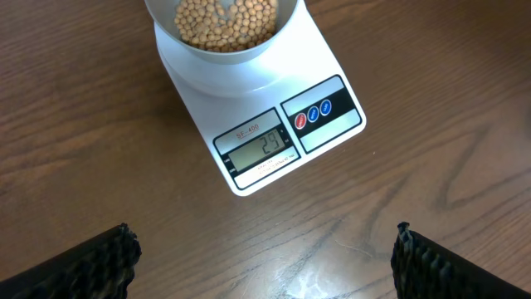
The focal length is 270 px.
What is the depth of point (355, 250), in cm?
27.0
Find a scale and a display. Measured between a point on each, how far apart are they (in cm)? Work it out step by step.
Scale: pixel (274, 107), depth ≈ 25.9 cm
Display: pixel (268, 144), depth ≈ 25.7 cm
Difference in the image plane ≈ 3.5 cm
Depth difference = 25.9 - 25.7 = 0.2 cm
Straight-line distance = √(difference in the image plane² + depth difference²) = √(3.5² + 0.2²) = 3.5 cm
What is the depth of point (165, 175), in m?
0.264
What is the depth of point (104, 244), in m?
0.079
